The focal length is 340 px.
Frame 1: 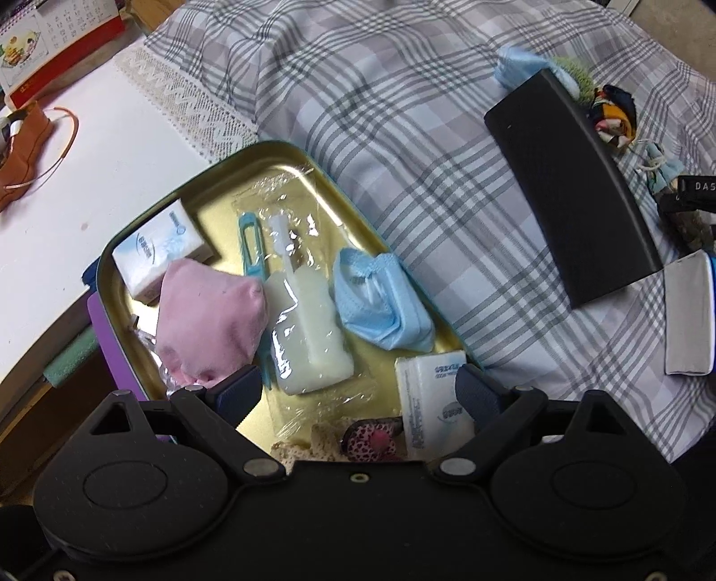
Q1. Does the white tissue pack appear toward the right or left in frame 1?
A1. left

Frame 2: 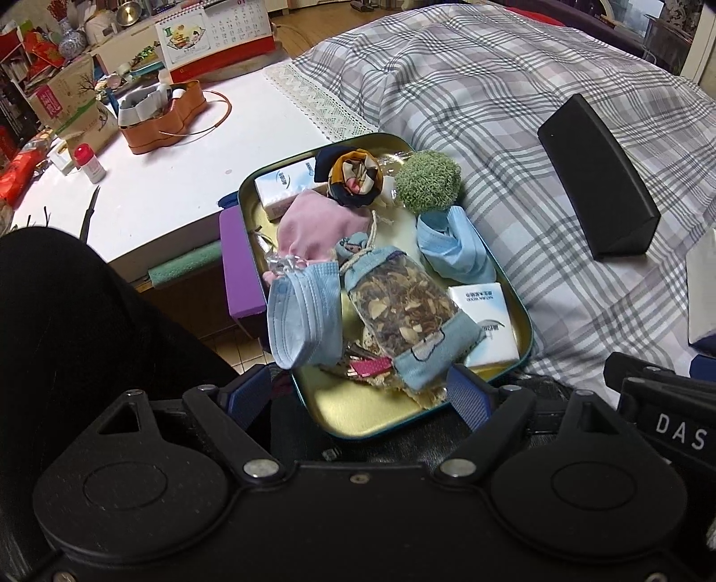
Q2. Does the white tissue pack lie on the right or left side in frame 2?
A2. right

